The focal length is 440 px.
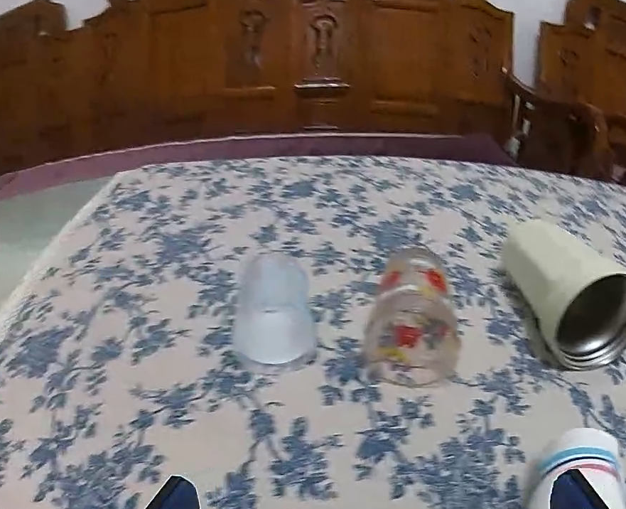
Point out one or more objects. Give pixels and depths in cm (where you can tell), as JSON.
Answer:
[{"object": "clear plastic cup", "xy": [275, 318]}, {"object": "cream steel tumbler", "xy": [573, 301]}, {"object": "table", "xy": [44, 453], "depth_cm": 24.1}]

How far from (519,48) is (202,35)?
1.016 m

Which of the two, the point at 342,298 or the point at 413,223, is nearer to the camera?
the point at 342,298

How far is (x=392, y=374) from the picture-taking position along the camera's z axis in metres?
0.298

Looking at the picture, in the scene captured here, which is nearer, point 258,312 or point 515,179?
point 258,312

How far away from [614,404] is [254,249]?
1.210ft

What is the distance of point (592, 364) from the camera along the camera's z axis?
0.953 ft

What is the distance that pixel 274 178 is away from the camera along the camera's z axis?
0.642m

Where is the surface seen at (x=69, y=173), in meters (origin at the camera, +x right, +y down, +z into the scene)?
(-0.727, -0.279, 1.157)

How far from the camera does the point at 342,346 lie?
0.326m

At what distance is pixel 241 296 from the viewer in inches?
12.52

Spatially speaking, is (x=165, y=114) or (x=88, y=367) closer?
(x=88, y=367)

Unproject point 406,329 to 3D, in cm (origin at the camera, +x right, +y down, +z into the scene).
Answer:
(6.7, 5.4, 30.7)

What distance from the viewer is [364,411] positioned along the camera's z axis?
0.270m

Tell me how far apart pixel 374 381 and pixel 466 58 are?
50.00 inches

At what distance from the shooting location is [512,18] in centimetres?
118.4

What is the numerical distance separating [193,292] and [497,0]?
1.388 meters

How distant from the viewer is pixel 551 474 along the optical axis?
0.174 metres
